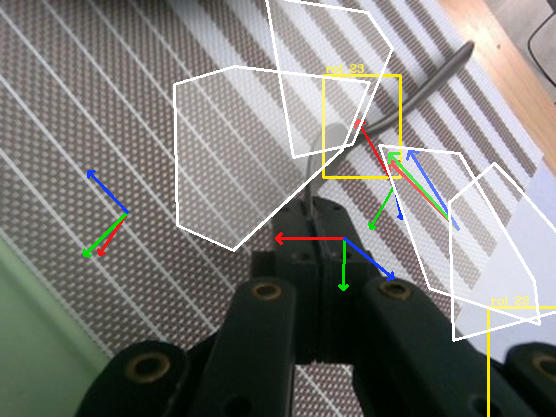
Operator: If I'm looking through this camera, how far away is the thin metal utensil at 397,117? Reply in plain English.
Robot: The camera sees the thin metal utensil at 397,117 at a depth of 6.7 in.
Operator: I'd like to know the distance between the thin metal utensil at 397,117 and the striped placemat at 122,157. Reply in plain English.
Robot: The estimated distance from the striped placemat at 122,157 to the thin metal utensil at 397,117 is 4.7 in.
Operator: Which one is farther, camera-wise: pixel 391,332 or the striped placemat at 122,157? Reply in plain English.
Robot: Comparing the striped placemat at 122,157 and pixel 391,332, the more distant object is the striped placemat at 122,157.
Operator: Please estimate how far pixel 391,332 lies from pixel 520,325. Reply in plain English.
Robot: Measured in 3D, the distance from pixel 391,332 to pixel 520,325 is 6.2 in.
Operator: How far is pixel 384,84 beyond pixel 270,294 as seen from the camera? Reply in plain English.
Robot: Pixel 384,84 sits deeper in the scene than pixel 270,294, by 4.1 in.
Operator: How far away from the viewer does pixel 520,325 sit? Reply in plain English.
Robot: The distance from the camera to pixel 520,325 comes out to 7.1 in.
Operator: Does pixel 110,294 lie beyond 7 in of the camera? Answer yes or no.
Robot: No.
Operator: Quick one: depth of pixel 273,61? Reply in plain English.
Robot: The distance from the camera to pixel 273,61 comes out to 5.9 in.
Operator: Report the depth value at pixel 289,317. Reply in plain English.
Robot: From the lens, pixel 289,317 is about 2.6 in away.
